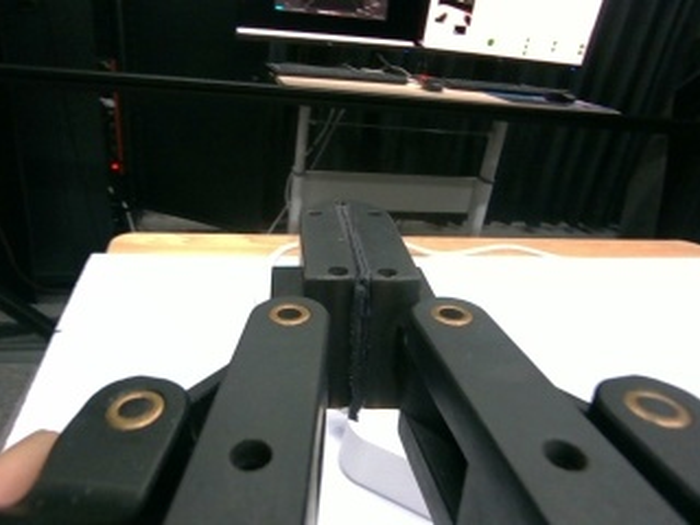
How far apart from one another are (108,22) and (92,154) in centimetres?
45.1

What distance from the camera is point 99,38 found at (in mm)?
1319

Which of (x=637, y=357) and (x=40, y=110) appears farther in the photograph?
(x=40, y=110)

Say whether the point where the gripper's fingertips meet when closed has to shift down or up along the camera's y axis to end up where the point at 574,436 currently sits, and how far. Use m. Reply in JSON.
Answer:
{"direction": "down", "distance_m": 0.018}

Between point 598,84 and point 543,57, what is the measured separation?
0.811 meters

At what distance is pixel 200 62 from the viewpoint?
160.0cm

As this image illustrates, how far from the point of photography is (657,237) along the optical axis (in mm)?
1487

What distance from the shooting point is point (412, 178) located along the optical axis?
1.978m

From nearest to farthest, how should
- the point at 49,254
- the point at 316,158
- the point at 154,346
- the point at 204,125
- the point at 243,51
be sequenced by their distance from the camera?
the point at 154,346 → the point at 49,254 → the point at 243,51 → the point at 204,125 → the point at 316,158

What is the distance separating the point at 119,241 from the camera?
512mm

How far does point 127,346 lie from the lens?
12.54 inches

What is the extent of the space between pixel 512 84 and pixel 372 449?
180.0 centimetres

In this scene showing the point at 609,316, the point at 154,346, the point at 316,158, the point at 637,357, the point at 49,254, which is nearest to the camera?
the point at 154,346

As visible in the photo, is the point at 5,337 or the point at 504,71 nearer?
the point at 5,337

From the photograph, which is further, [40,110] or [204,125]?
[204,125]

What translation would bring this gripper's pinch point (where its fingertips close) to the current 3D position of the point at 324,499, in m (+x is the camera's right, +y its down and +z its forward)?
(-0.012, 0.117, 0.124)

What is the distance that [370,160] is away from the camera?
2.243 metres

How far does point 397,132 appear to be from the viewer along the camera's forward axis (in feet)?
7.245

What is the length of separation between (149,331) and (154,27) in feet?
5.069

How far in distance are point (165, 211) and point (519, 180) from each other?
1.740 metres

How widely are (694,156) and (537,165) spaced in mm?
1112

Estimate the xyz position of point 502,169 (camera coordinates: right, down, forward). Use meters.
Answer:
(0.754, -0.466, 2.454)

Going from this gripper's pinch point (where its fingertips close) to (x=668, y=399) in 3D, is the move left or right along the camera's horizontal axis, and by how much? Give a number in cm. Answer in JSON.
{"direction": "right", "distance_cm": 4.1}

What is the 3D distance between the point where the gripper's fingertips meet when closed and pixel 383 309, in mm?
26

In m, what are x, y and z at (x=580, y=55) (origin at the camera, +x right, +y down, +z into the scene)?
(0.815, -0.736, 1.760)

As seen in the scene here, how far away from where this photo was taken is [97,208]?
1.457 metres

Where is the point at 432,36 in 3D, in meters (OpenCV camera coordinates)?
(0.279, -0.781, 1.663)
